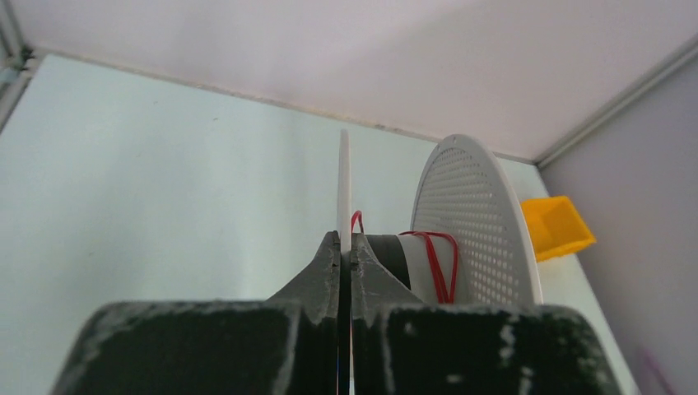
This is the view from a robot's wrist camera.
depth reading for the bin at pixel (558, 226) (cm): 83
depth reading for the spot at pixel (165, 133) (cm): 58
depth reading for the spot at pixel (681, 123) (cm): 73
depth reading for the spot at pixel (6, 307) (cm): 39
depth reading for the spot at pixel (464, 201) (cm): 17
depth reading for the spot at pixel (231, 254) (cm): 52
